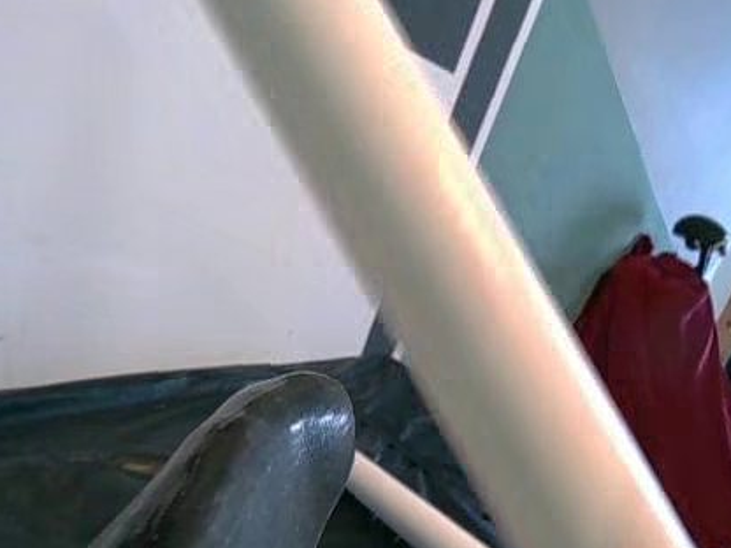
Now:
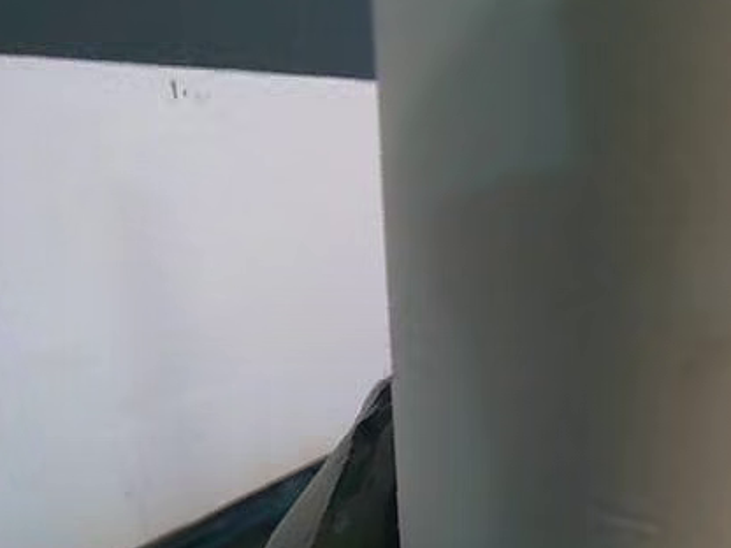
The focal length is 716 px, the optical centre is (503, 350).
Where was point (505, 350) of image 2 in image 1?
out of view
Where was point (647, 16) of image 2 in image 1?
out of view
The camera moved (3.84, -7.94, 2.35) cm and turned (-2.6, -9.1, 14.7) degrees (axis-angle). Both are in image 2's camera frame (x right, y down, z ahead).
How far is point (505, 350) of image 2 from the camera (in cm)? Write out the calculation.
In image 1: out of view, so can't triangulate
Estimated depth ~ 5.6 cm
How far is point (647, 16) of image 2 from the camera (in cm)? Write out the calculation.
In image 1: out of view, so can't triangulate
Estimated depth ~ 4.5 cm
